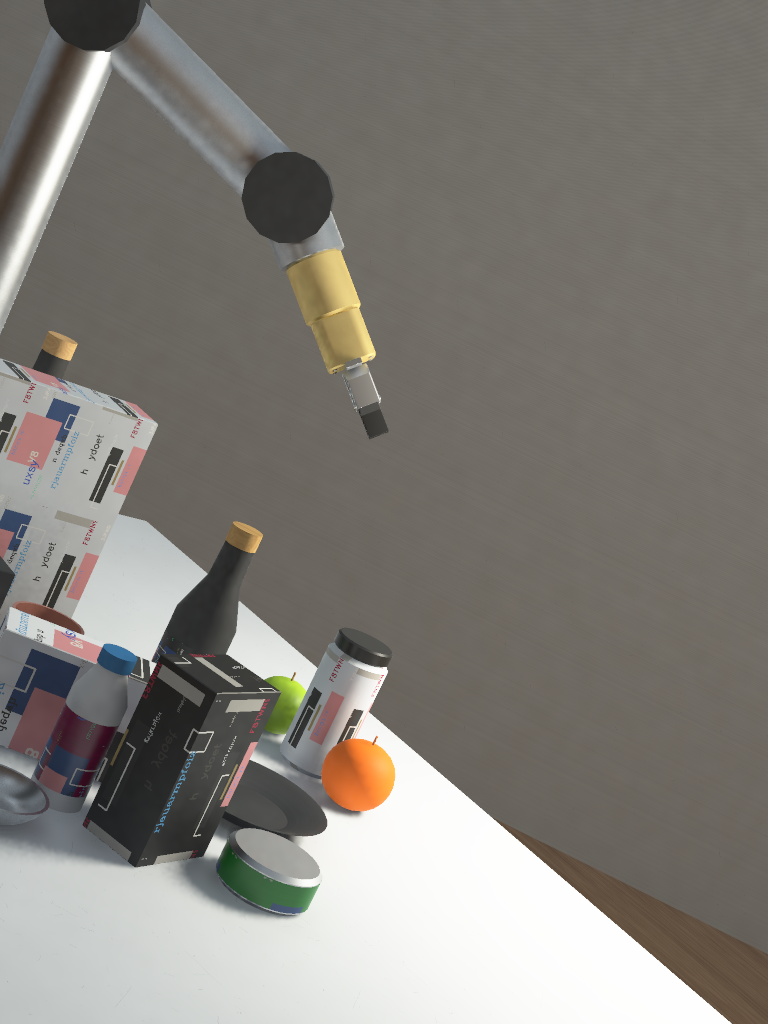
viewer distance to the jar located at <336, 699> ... 1.73 metres
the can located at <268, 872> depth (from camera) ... 1.39 metres
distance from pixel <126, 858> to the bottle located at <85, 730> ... 0.11 metres
